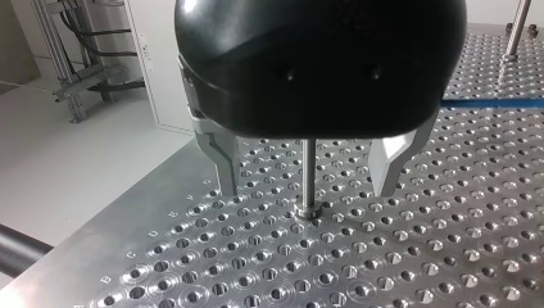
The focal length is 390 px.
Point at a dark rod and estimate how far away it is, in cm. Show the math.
Pixel: (23, 249)
Endpoints: (9, 274), (26, 236)
Apparent size = sqrt((26 - 9)^2 + (274 - 236)^2) = 42 px
Actual size ≈ 2.9 cm
Depth = focal length * actual size / apparent size = 390 * 2.9 / 42 = 26.9 cm
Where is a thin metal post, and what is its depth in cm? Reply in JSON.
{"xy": [511, 55], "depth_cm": 47.3}
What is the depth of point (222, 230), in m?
0.251
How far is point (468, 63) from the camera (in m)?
0.471
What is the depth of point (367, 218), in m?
0.255
